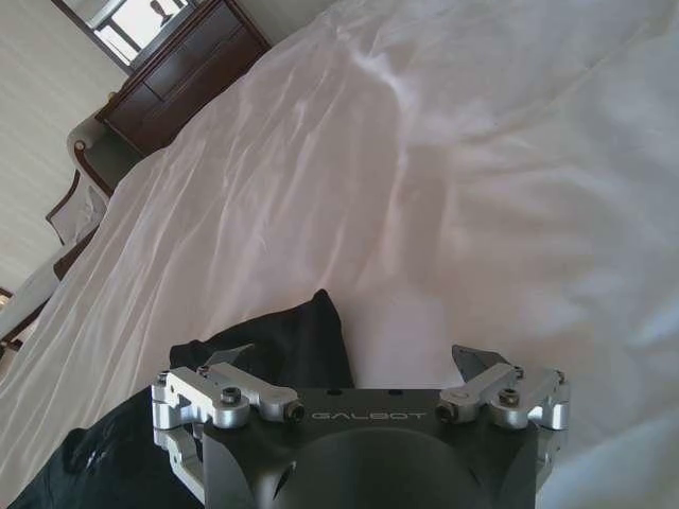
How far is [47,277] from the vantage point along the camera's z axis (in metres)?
3.03

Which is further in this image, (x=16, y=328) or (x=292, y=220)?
(x=16, y=328)

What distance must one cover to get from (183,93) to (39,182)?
157.6 cm

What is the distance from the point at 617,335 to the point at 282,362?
0.656 ft

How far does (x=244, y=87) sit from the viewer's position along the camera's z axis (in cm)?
115.8

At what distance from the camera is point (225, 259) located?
46.8 cm

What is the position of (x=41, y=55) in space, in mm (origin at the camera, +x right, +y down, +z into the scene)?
(-2011, -1398, 2832)

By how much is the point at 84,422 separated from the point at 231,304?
233mm

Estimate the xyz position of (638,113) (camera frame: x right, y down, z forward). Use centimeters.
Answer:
(16.6, -8.0, 22.6)

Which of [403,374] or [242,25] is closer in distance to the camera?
[403,374]

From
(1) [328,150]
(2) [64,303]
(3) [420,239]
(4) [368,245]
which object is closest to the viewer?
(3) [420,239]

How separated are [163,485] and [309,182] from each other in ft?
0.99

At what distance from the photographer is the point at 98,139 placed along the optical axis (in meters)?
2.64

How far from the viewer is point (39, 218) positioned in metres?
3.45

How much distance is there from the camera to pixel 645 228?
7.51 inches

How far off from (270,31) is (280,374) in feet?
10.53

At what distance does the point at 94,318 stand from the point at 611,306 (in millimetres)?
662

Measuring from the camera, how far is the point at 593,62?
27.8 cm

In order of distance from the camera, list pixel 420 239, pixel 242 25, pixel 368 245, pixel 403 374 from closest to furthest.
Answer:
pixel 403 374
pixel 420 239
pixel 368 245
pixel 242 25

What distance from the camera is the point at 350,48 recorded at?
742 mm

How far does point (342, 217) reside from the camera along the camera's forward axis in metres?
0.37

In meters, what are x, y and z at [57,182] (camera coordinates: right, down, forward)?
(-2.226, -0.613, 3.317)

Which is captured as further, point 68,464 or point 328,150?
point 328,150
